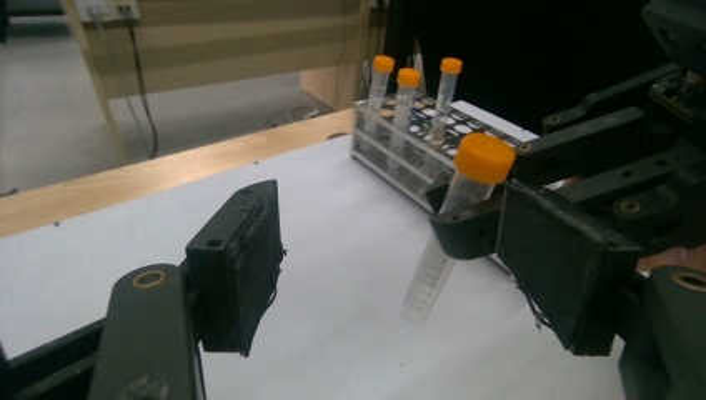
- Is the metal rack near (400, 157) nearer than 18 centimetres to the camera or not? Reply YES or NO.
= NO
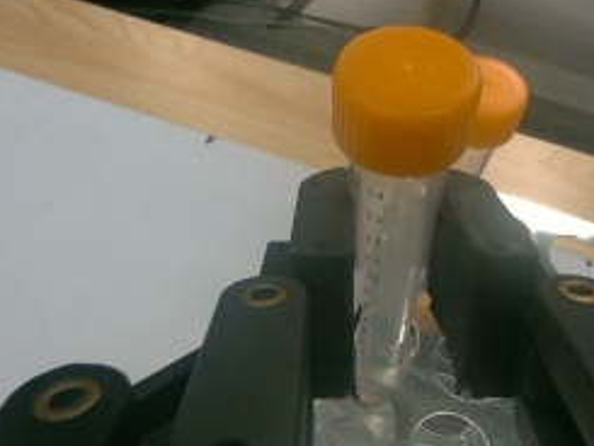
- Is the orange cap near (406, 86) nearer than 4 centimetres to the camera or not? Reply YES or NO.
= NO
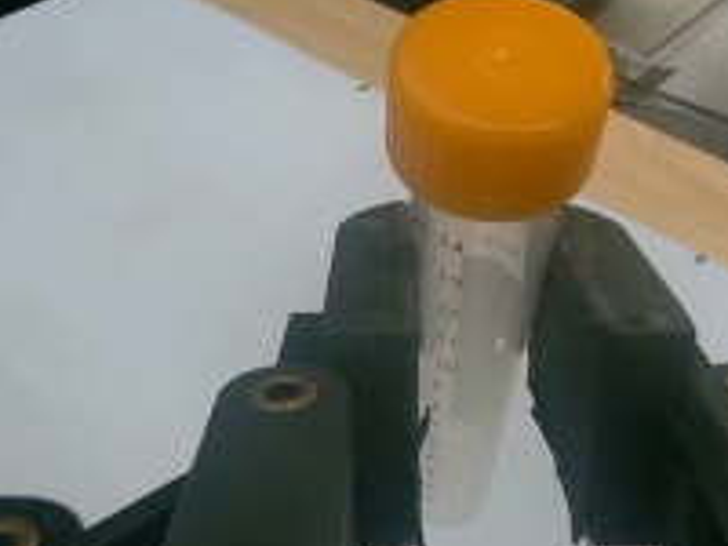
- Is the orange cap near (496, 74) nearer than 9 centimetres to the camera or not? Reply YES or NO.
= YES
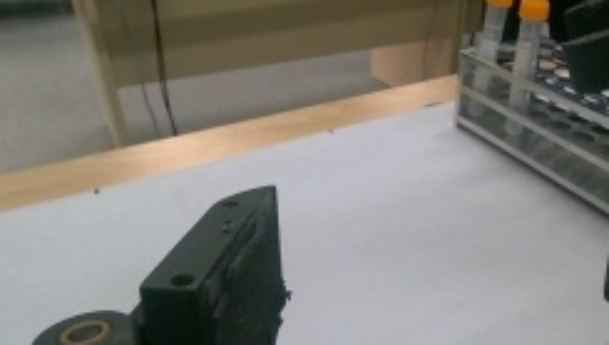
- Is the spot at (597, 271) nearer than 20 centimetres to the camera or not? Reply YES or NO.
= NO
